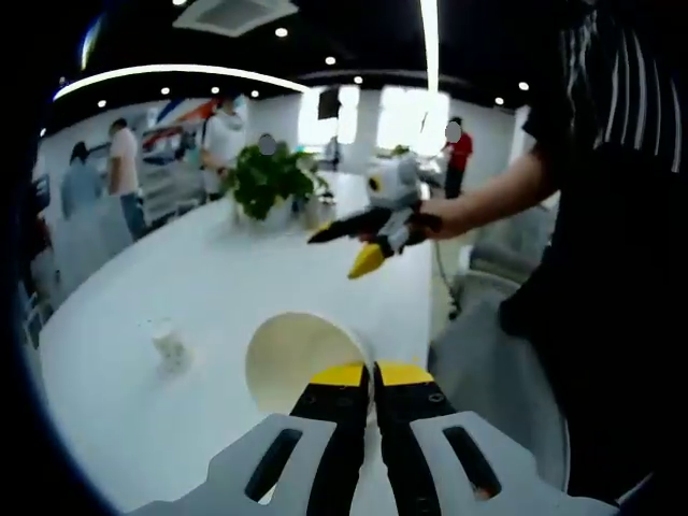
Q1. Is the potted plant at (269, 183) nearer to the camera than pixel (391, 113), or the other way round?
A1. the potted plant at (269, 183)

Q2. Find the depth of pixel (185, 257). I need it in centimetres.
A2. 58.2 cm

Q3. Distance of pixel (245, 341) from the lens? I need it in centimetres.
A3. 37.1 cm

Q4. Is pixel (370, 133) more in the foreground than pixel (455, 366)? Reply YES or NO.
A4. NO

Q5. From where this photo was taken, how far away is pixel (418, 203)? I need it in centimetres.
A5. 33.4 cm

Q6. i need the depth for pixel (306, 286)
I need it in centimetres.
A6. 53.6 cm

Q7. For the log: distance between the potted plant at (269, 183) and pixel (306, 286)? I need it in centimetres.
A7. 36.5 cm

